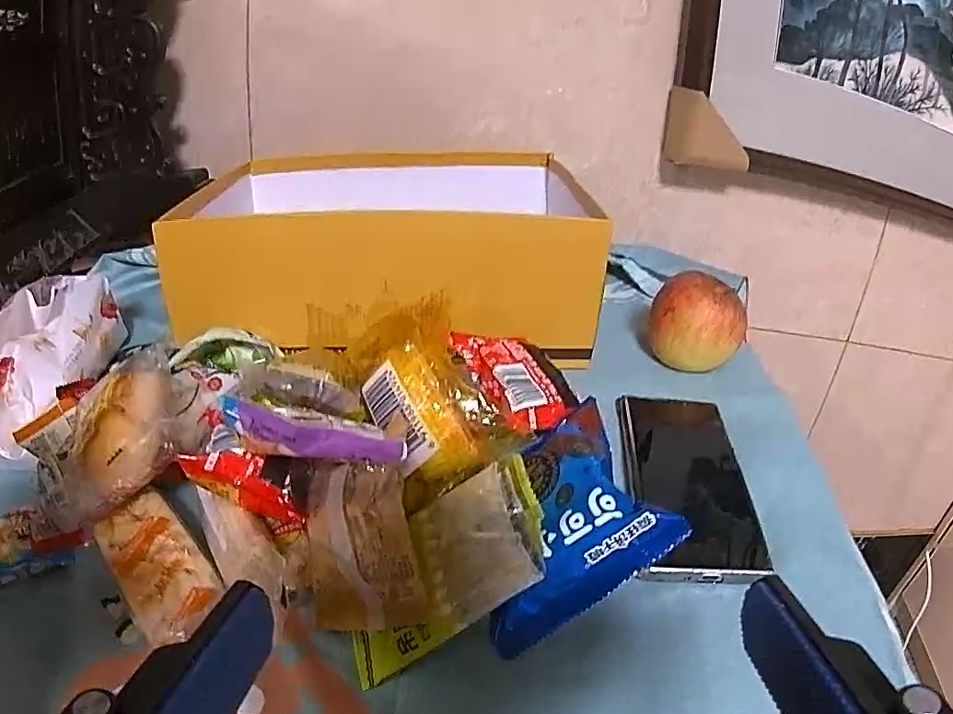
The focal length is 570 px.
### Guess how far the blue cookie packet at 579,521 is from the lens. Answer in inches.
It's 9.0 in away.

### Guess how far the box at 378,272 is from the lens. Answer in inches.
It's 14.4 in away.

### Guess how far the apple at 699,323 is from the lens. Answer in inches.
It's 15.7 in away.

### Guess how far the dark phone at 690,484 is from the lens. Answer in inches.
It's 12.5 in away.

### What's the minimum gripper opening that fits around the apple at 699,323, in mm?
That'd be about 76 mm.

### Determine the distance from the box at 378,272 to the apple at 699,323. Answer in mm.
Straight line: 232 mm.

